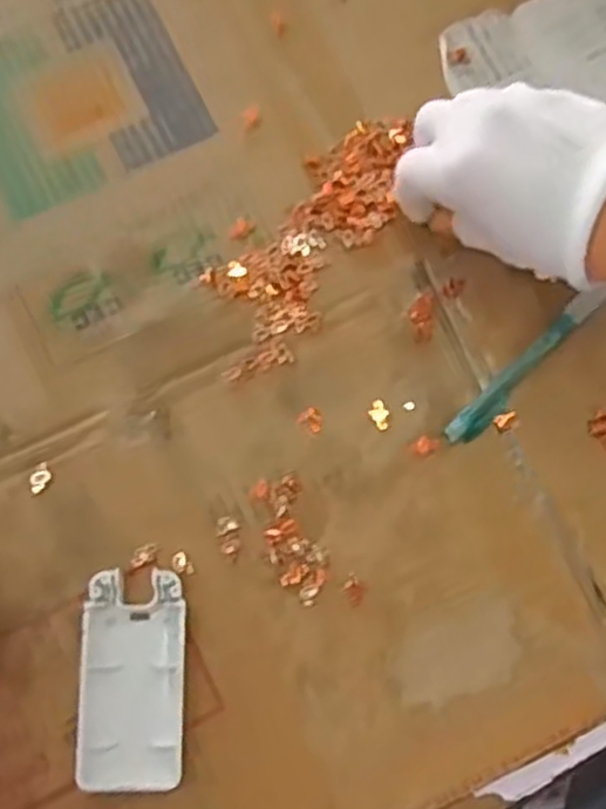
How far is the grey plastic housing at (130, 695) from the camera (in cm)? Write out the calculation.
Edge pixels: (119, 569), (109, 794)
True size ≈ 10.2 cm
Apparent size = √((119 - 109)² + (794 - 569)²) = 225 px
Focal length ≈ 870 px
Depth = focal length × true size / apparent size = 870 × 10.2 / 225 = 39.4 cm
